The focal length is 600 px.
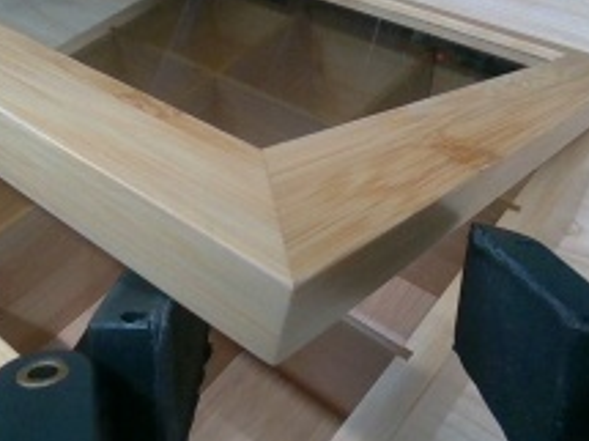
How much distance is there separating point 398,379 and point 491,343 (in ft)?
0.24

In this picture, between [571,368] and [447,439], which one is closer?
[571,368]

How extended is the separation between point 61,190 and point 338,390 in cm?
14.9

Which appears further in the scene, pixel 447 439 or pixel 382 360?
pixel 447 439

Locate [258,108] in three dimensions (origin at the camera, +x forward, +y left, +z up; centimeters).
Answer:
(25.4, 1.5, 4.7)

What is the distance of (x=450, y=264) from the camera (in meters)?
0.25

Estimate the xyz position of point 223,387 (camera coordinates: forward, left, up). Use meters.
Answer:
(0.233, 0.028, -0.066)

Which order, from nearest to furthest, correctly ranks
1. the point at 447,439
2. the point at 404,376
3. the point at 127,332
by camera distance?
the point at 127,332
the point at 404,376
the point at 447,439

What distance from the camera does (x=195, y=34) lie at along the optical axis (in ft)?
1.06

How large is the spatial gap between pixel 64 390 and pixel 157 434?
0.050ft

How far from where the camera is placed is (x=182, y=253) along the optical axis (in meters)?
0.08

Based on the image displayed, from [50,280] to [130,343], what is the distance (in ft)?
0.59

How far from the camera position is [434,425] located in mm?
208

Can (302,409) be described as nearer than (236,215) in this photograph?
No

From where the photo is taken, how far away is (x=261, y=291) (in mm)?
72

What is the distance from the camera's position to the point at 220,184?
0.277 feet

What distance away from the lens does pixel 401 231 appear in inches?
3.47

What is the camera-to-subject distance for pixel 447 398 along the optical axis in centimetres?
20.3

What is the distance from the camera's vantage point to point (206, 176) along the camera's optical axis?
0.09 m

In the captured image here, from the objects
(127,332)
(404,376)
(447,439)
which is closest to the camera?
(127,332)

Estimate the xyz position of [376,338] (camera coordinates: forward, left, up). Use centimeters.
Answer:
(17.3, -2.4, -3.4)

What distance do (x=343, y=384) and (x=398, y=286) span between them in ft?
0.22
